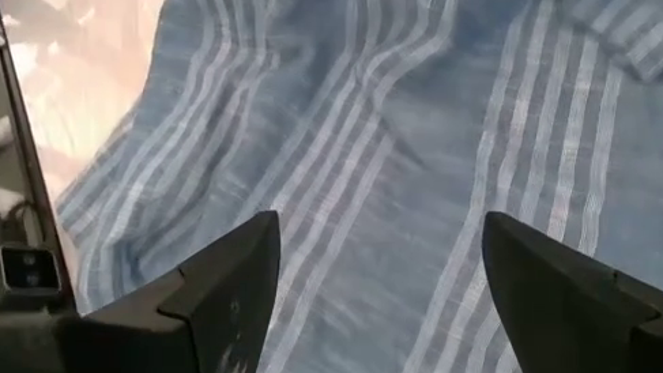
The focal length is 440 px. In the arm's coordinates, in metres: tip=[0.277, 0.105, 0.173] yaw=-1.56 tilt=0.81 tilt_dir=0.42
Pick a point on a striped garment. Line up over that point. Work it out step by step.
Striped garment: at (429, 67)
Where the gripper would land: (473, 287)
Error right in the image ~ -0.011 m
Error up in the image ~ 0.141 m
Image right, in the arm's axes = (cos(yaw), sin(yaw)) = (cos(-1.56), sin(-1.56)) = (0.011, -1.000)
Image up, in the arm's axes = (-sin(yaw), cos(yaw)) = (1.000, 0.011)
Move = error right * image right + error up * image up = -0.011 * (0.011, -1.000) + 0.141 * (1.000, 0.011) = (0.141, 0.013) m
New position = tip + move = (0.277, 0.105) + (0.141, 0.013) = (0.418, 0.118) m
Length of the move = sqrt(0.141**2 + 0.013**2) = 0.142 m
Lined up before the move (within 0.02 m)? 0.142 >= 0.02, so no
